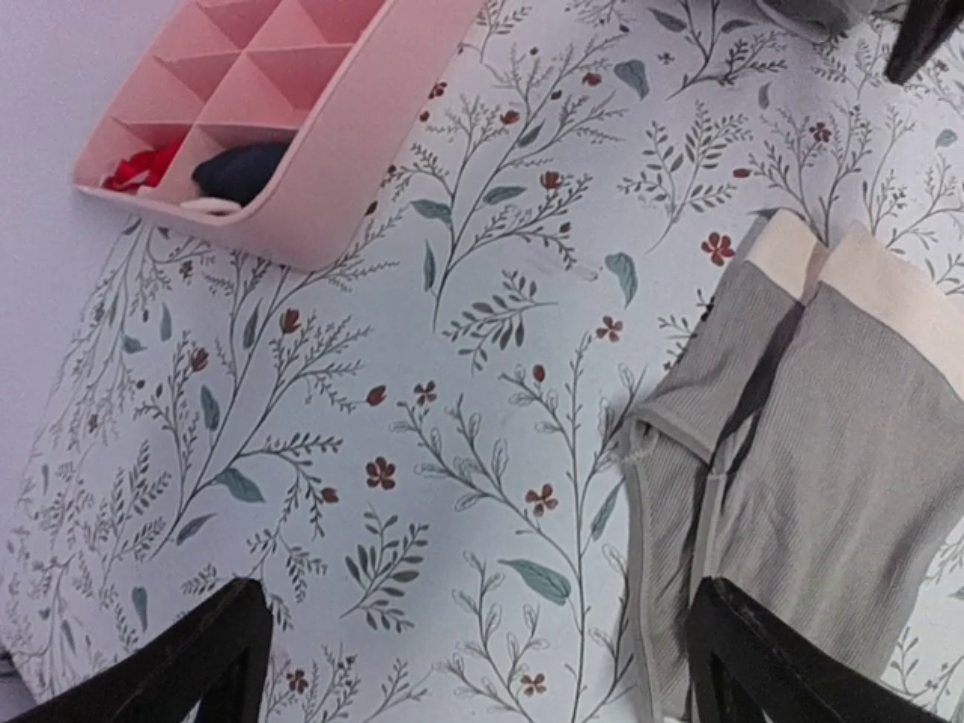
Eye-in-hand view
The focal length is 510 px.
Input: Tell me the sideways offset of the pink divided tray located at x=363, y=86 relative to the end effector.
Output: Probably 58 mm left.
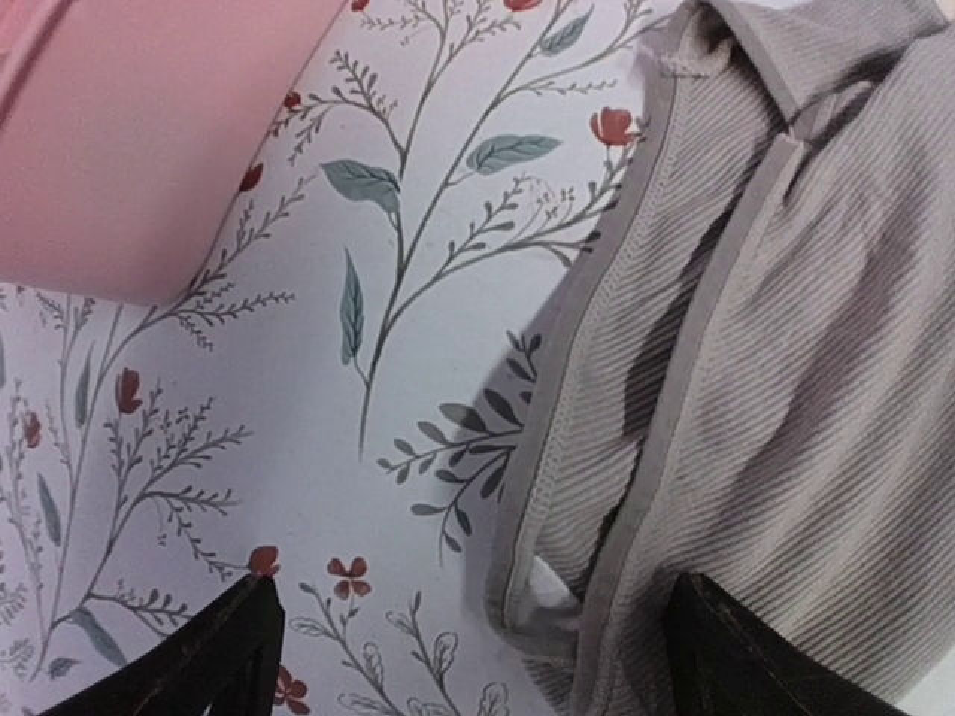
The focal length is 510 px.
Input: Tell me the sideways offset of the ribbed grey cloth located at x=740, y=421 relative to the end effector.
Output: Probably 54 mm right.
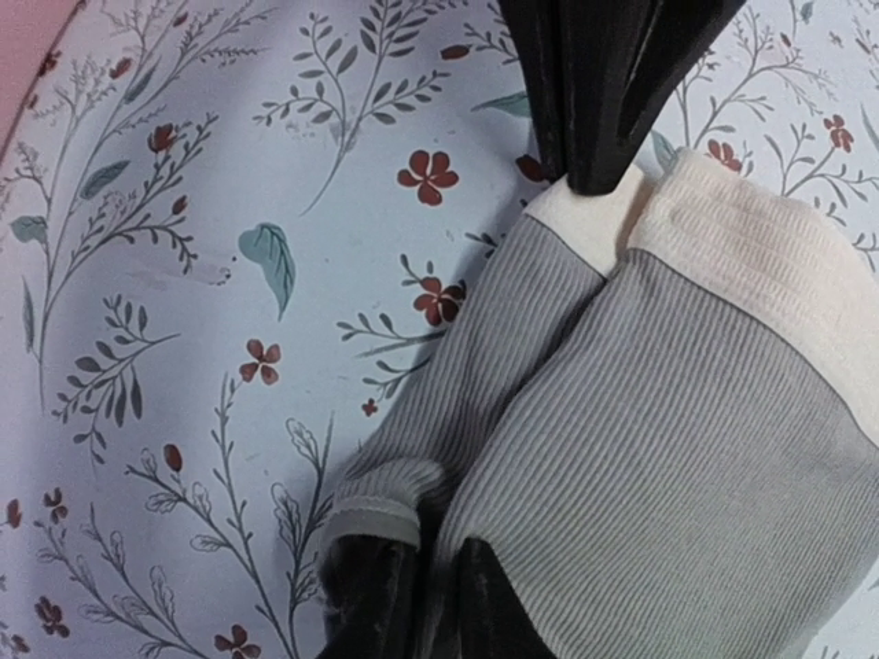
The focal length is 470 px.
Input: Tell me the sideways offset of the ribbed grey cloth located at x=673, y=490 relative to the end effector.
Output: Probably 54 mm right.
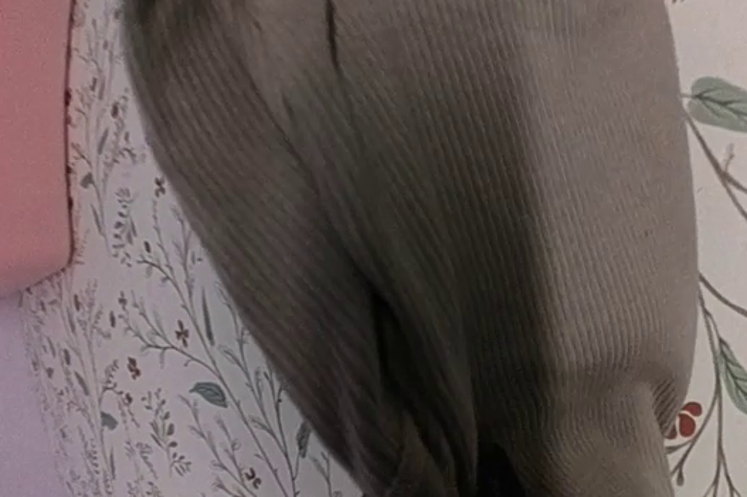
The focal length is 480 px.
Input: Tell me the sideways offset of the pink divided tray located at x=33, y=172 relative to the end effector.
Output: Probably 316 mm left.
